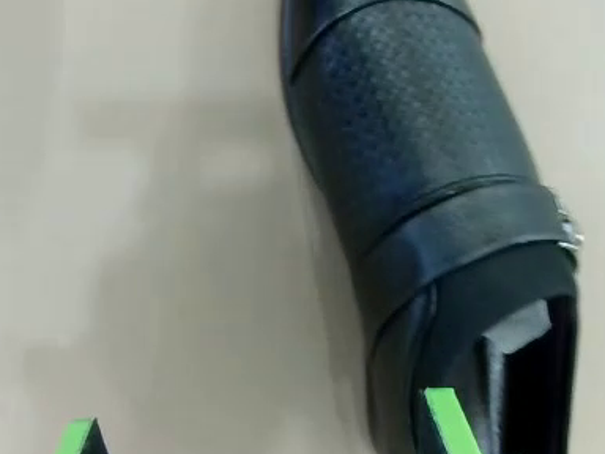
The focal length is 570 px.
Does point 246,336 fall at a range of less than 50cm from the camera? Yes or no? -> yes
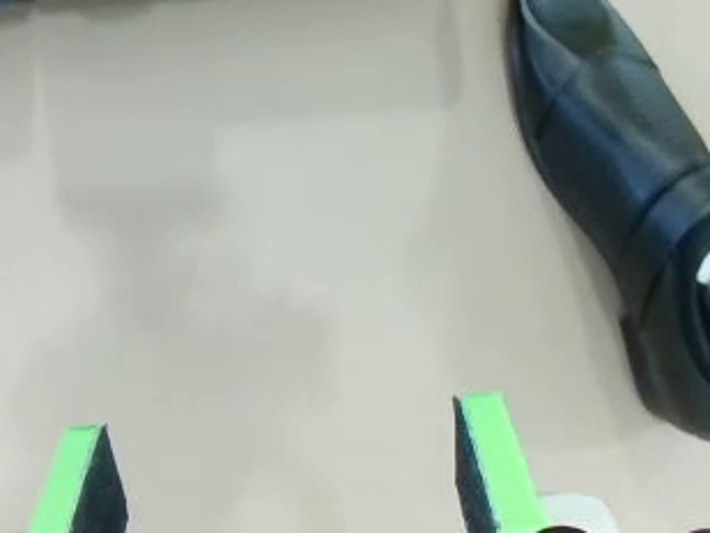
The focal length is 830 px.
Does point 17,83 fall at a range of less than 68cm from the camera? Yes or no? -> yes
